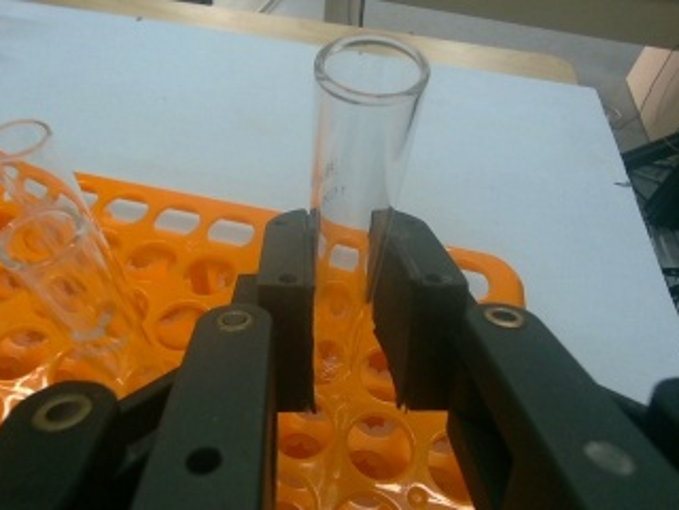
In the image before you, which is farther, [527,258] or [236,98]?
[236,98]

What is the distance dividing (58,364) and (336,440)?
0.086 metres

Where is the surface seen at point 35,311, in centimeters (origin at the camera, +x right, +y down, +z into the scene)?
(-10.0, 1.8, 14.5)

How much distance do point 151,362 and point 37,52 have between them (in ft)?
1.164

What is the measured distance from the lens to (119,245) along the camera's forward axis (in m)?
0.168

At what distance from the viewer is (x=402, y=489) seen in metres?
0.120

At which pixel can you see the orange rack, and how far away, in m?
(179, 309), 0.152 m

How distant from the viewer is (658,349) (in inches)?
8.59

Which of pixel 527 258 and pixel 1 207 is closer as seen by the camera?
pixel 1 207

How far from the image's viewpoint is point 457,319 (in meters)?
0.079

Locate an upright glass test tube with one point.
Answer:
[368,128]

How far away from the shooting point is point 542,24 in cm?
135.2

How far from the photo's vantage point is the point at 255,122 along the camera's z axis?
1.025 feet

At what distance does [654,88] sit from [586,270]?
1.711 metres

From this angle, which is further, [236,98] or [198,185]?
[236,98]

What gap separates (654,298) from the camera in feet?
0.781

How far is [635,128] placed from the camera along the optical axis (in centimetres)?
166.2

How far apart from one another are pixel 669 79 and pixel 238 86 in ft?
5.282

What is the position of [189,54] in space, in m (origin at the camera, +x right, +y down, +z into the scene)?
(-0.123, -0.165, 0.370)
